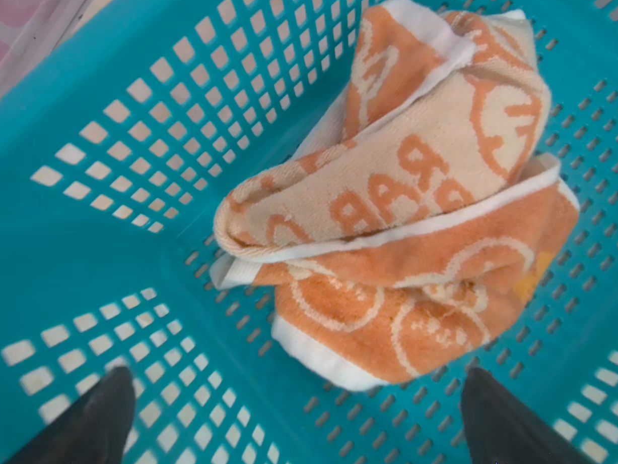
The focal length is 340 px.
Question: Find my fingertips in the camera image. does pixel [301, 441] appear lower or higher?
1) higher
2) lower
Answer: 2)

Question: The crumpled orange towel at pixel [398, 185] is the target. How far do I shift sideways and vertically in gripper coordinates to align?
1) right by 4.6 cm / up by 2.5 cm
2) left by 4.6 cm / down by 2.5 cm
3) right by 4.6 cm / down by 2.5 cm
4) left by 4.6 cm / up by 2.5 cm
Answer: 1)

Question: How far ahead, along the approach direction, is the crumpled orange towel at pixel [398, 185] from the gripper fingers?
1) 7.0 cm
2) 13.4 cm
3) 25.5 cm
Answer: 1)

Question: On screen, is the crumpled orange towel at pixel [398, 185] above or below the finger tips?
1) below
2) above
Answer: 2)

